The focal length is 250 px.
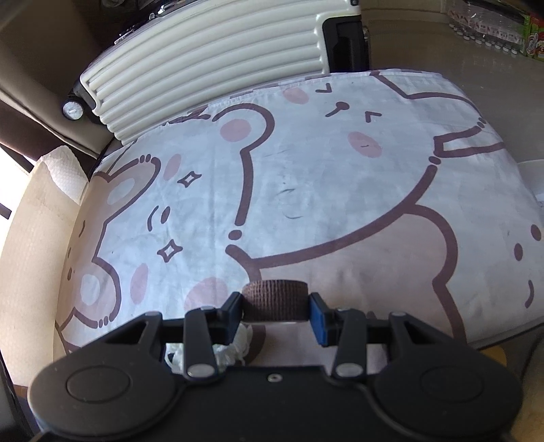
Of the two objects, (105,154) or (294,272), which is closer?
(294,272)

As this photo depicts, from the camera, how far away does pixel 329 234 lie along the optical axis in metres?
0.229

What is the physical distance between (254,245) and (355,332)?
175mm

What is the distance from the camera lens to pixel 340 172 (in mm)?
256

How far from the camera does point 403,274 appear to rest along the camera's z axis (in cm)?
19.5

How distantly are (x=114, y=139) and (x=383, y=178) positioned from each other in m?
0.544

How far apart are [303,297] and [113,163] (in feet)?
1.509

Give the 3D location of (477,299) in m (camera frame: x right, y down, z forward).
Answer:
(0.175, 0.056, 0.164)

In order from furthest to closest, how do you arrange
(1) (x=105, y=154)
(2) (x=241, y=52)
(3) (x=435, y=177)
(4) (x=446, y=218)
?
(1) (x=105, y=154) > (2) (x=241, y=52) > (3) (x=435, y=177) > (4) (x=446, y=218)

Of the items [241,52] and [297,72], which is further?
[297,72]

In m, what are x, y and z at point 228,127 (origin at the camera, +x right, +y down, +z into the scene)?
(-0.071, -0.157, 0.338)

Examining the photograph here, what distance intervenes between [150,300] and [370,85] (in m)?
0.405

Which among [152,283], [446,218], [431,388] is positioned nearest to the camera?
[431,388]

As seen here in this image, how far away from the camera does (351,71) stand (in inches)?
13.45

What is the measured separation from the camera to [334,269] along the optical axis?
214mm

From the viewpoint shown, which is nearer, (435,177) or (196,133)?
(435,177)

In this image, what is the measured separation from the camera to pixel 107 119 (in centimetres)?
36.0

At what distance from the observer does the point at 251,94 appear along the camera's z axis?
13.76 inches

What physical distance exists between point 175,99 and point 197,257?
29.0 cm

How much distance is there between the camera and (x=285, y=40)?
0.289 meters

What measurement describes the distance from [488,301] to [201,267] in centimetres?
28.0

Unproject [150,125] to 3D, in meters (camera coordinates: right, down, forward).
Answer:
(-0.238, -0.206, 0.400)

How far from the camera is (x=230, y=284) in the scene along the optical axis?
234 mm
